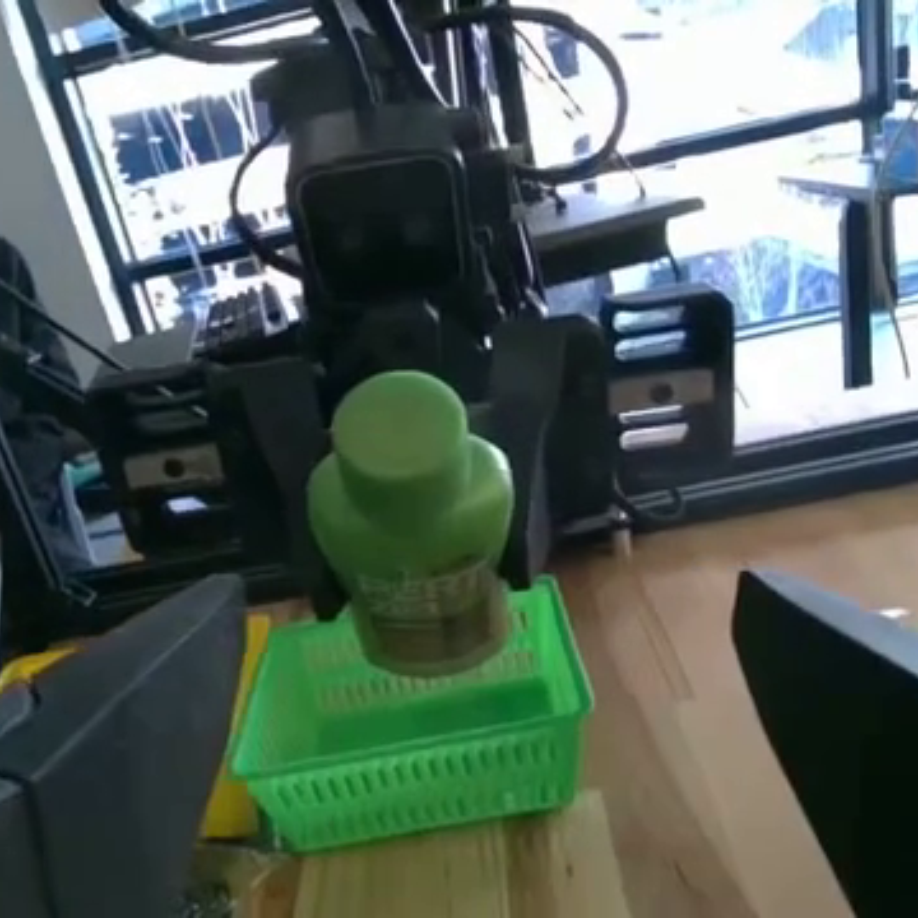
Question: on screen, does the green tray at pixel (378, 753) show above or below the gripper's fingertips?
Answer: Below

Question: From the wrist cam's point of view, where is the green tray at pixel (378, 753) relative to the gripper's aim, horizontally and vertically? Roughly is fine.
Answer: Left 3 centimeters, down 17 centimeters

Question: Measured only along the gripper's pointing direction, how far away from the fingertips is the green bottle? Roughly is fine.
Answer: 3 centimeters

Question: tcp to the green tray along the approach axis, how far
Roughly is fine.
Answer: 17 centimeters

